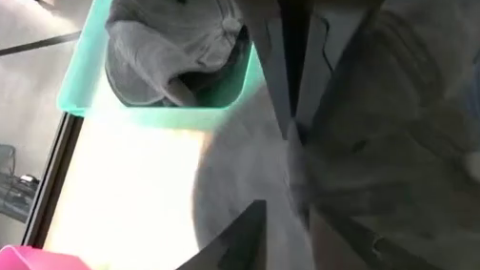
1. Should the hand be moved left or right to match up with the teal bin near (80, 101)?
left
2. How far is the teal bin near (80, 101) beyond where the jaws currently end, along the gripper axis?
about 27.9 centimeters
